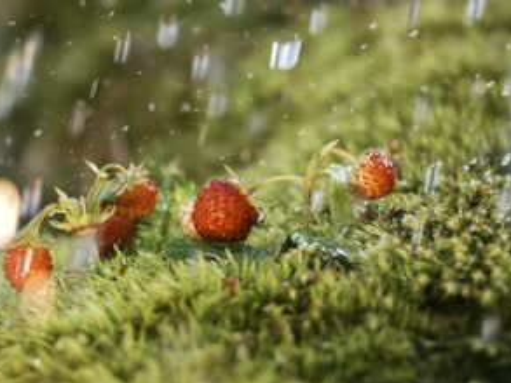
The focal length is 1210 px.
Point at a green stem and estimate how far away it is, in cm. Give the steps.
Position in the image: (318, 173)
Edge pixels: (304, 218), (337, 141)
Apparent size = sqrt((337 - 304)^2 + (218 - 141)^2) = 84 px
Actual size ≈ 1.7 cm
Distance = focal length * actual size / apparent size = 1210 * 1.7 / 84 = 24.5 cm
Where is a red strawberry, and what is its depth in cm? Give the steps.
Position in the image: (224, 213)
Edge pixels: (194, 202), (255, 223)
Apparent size = sqrt((255 - 194)^2 + (223 - 202)^2) = 65 px
Actual size ≈ 1.3 cm
Distance = focal length * actual size / apparent size = 1210 * 1.3 / 65 = 24.2 cm
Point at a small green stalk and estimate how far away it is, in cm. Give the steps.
Position in the image: (34, 228)
Edge pixels: (16, 246), (54, 204)
Apparent size = sqrt((54 - 16)^2 + (246 - 204)^2) = 57 px
Actual size ≈ 1.1 cm
Distance = focal length * actual size / apparent size = 1210 * 1.1 / 57 = 23.4 cm
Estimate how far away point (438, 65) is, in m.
0.324
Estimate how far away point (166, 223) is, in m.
0.280
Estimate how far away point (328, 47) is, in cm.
35.3
